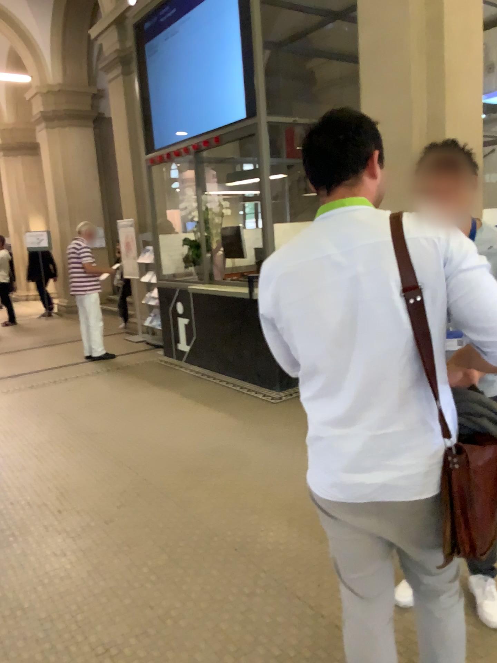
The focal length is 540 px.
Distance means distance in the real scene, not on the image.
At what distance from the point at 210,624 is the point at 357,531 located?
1.09 meters

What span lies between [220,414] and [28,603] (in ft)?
8.06

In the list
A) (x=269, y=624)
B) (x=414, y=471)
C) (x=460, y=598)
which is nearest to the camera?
(x=414, y=471)

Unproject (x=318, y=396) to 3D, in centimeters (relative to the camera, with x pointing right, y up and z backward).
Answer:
(17, -17, -137)

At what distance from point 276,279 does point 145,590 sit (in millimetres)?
1741

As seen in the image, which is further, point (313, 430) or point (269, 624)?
point (269, 624)

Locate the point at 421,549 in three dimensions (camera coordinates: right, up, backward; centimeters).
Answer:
(46, -59, -146)

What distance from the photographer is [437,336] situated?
4.00 ft

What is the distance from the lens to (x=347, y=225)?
127cm

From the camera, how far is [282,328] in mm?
1372

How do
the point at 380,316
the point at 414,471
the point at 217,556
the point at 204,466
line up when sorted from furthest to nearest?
1. the point at 204,466
2. the point at 217,556
3. the point at 414,471
4. the point at 380,316

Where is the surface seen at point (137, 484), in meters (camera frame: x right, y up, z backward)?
(-0.71, -0.98, -3.46)

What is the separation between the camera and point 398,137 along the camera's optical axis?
14.8ft

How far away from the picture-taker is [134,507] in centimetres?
316

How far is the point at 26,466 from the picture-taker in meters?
3.83

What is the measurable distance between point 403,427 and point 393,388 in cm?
10

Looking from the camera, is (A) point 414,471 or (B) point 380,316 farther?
(A) point 414,471

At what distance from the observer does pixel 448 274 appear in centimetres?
118

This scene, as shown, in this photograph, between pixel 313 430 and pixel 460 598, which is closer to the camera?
pixel 313 430

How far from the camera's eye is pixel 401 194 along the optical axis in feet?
15.2

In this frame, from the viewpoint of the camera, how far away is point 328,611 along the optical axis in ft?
7.19

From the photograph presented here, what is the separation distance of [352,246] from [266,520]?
2.08m

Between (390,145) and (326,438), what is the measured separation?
3751 mm
